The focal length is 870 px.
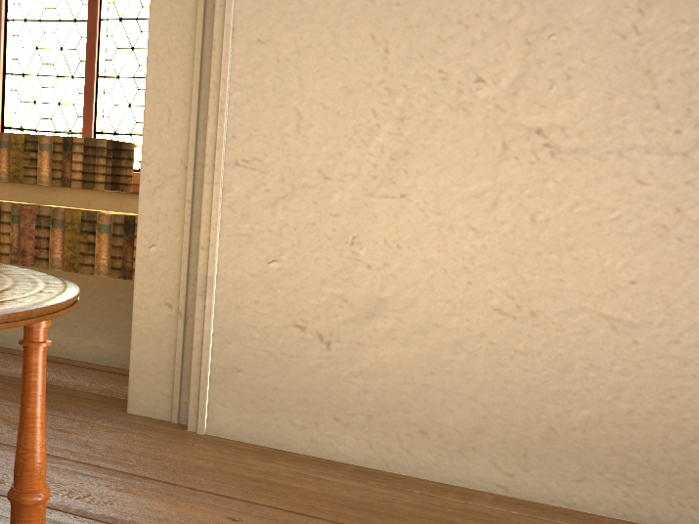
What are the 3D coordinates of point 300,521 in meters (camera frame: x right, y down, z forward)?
(-0.18, 0.98, 3.21)

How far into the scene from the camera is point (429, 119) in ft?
12.5

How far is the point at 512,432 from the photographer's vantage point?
3735 millimetres

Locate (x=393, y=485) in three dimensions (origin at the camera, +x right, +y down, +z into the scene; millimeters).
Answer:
(192, 975, 3746)

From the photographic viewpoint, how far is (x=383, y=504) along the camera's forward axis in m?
3.49

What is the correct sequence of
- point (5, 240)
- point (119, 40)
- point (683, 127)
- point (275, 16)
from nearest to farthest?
point (683, 127), point (275, 16), point (5, 240), point (119, 40)

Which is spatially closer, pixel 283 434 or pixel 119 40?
pixel 283 434

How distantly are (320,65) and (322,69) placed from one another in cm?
2

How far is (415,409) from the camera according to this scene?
3878 mm

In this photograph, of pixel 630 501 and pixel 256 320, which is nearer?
pixel 630 501

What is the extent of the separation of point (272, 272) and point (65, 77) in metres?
2.46

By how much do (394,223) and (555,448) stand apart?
1190mm

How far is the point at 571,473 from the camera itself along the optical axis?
144 inches

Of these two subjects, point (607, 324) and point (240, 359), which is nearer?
point (607, 324)

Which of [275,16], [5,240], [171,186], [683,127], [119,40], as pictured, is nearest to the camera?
[683,127]

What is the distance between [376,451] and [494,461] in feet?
1.76

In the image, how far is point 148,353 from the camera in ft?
14.6

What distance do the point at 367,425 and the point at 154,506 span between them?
1.12 meters

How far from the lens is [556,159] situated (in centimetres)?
364

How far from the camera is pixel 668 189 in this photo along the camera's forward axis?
350cm

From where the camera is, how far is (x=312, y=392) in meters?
4.05

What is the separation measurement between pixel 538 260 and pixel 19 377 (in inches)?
125

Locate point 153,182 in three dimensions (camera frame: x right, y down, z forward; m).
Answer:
(-1.00, -0.40, 4.40)
